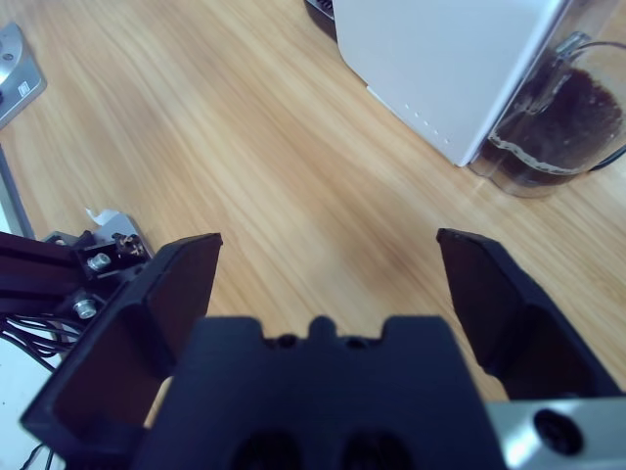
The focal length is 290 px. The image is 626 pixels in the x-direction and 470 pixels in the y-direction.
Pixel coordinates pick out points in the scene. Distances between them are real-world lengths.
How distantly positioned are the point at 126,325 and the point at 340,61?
1.055 ft

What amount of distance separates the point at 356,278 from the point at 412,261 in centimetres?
4.9

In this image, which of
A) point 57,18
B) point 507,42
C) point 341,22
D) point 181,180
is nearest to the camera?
point 507,42

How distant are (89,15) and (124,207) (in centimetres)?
32.0

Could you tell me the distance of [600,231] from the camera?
0.23m

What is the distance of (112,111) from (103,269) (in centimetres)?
20.7

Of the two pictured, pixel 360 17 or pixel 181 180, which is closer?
pixel 360 17

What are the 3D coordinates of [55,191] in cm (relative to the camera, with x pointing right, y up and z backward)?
(-30.3, 6.5, -32.5)

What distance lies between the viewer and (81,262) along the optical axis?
245 millimetres

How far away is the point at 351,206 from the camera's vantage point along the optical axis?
10.40 inches

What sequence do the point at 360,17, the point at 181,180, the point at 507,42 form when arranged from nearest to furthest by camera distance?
the point at 507,42 → the point at 360,17 → the point at 181,180

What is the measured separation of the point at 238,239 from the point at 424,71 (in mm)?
204

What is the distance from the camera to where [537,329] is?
0.07m

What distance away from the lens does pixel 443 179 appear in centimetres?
25.6

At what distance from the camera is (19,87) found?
367 mm

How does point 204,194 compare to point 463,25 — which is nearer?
point 463,25

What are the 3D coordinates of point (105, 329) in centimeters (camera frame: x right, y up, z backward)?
(-4.8, -1.8, -6.5)

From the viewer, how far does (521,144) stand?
7.59 inches

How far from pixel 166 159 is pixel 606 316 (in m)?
0.42

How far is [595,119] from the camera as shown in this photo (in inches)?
5.87

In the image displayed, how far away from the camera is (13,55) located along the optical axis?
0.37 meters

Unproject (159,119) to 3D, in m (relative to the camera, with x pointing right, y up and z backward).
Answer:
(-0.180, 0.144, -0.322)

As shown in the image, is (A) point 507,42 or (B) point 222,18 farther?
(B) point 222,18
